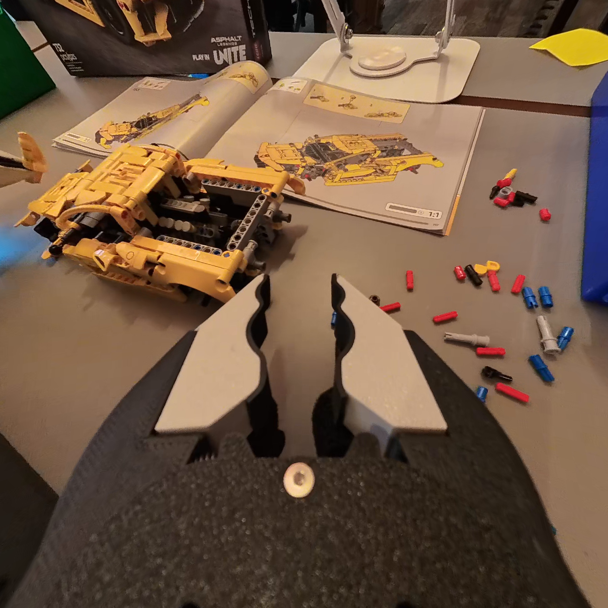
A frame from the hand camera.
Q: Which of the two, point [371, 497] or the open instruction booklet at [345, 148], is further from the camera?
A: the open instruction booklet at [345, 148]
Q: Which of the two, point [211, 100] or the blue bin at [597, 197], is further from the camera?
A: point [211, 100]
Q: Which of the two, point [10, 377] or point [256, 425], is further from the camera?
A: point [10, 377]
